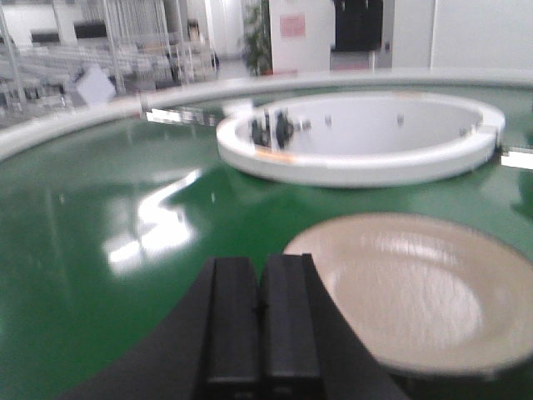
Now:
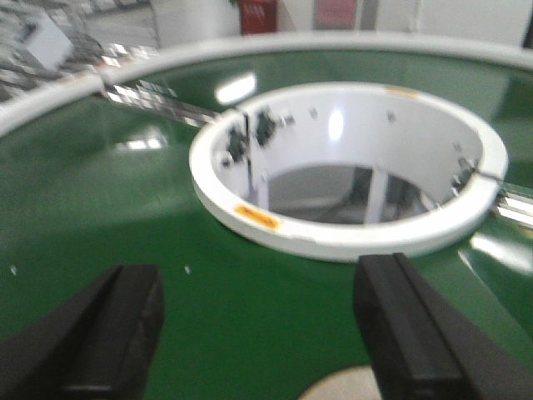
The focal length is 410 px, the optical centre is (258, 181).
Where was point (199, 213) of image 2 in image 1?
[223, 169]
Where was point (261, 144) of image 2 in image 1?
[281, 144]
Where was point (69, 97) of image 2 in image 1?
[112, 115]
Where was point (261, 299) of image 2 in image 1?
[278, 209]
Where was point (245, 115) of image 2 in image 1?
[265, 113]
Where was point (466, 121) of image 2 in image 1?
[469, 106]
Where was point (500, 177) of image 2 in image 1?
[500, 131]
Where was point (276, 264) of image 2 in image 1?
[292, 192]
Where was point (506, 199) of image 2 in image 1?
[508, 152]
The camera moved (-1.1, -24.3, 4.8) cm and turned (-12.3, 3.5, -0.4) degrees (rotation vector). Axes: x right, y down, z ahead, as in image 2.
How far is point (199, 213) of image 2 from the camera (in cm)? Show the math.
Same point in image 1: (223, 169)
Lens distortion: small
Corrected for the turn = (223, 169) rotated by (12.3, -3.5, 0.4) degrees = (196, 78)
Disparity in y = 78 - 213 = -135 px
Pixels from centre = 78 - 181 = -103 px
Depth = (focal length * move down - pixels from centre * move ahead) / disparity = (410 * (-24.3) - (-103) * 4.8) / (-135) = (-9963 - (-494.4)) / (-135) = -9468.6 / (-135) = 70.1 cm
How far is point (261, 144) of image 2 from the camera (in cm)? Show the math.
Same point in image 1: (281, 144)
Lens distortion: small
Corrected for the turn = (281, 144) rotated by (12.3, -3.5, 0.4) degrees = (257, 52)
Disparity in y = 52 - 144 = -92 px
Pixels from centre = 52 - 181 = -129 px
Depth = (focal length * move down - pixels from centre * move ahead) / disparity = (410 * (-24.3) - (-129) * 4.8) / (-92) = (-9963 - (-619.2)) / (-92) = -9343.8 / (-92) = 101.6 cm
